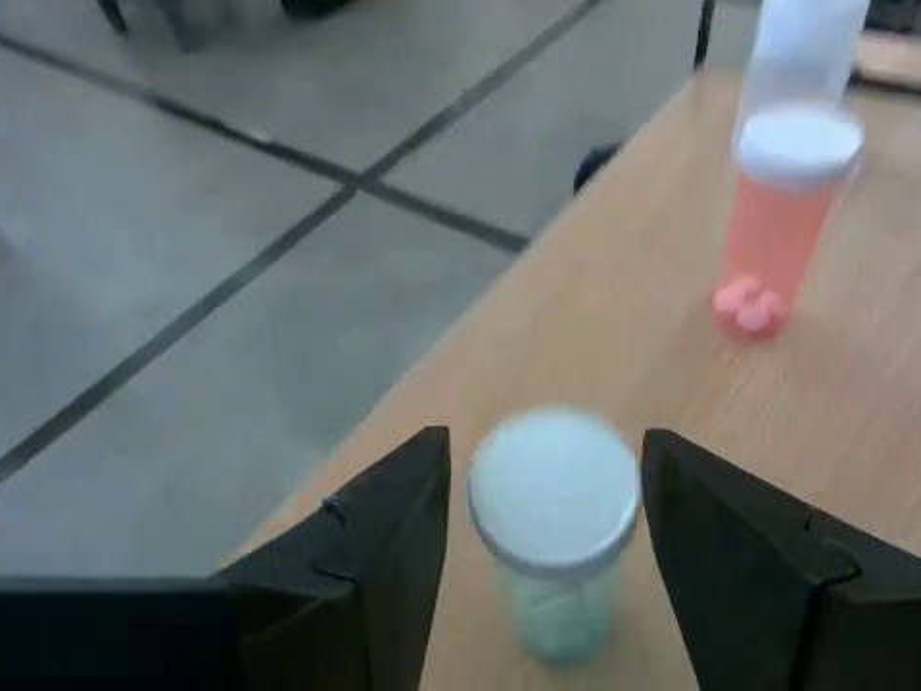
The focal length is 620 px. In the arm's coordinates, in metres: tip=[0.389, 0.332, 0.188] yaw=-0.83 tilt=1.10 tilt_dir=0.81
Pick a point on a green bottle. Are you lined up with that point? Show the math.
Green bottle: pixel (553, 532)
Where the gripper would land if lowered vertically: (558, 459)
Offset right in the picture: about -0.001 m
Offset up in the picture: about -0.018 m
Picture right, in the arm's axes = (cos(yaw), sin(yaw)) = (cos(-0.83), sin(-0.83)) = (0.675, -0.738)
Picture up, in the arm's axes = (-sin(yaw), cos(yaw)) = (0.738, 0.675)
Move = offset right * picture right + offset up * picture up = -0.001 * (0.675, -0.738) + (-0.018) * (0.738, 0.675) = (-0.014, -0.011) m
Goal = tip + move = (0.389, 0.332) + (-0.014, -0.011) = (0.375, 0.321) m
Length of the move = sqrt((-0.014)^2 + (-0.011)^2) = 0.018 m
Lined up (within 0.02 m)? 0.018 < 0.02, so yes
